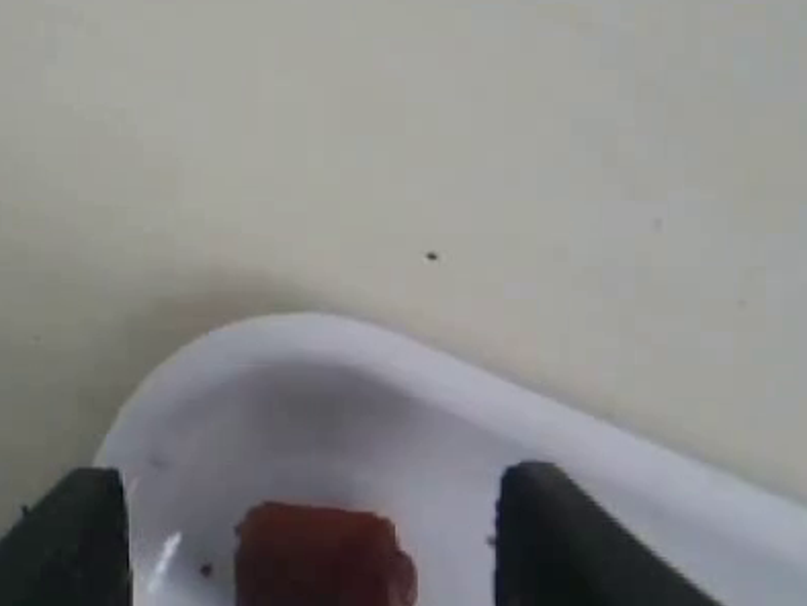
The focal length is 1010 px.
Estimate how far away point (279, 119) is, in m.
0.161
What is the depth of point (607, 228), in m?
0.147
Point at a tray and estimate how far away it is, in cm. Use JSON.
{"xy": [269, 359], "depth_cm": 14.8}
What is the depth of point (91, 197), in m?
0.165
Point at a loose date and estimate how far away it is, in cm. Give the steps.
Pixel: (324, 594)
Opposite edges: (233, 589), (415, 603)
Span in the image = √((415 - 233)² + (603 - 589)²) = 183 px
Actual span ≈ 2.4 cm
Depth = focal length · actual span / span in the image = 1010 · 2.4 / 183 = 13.2 cm
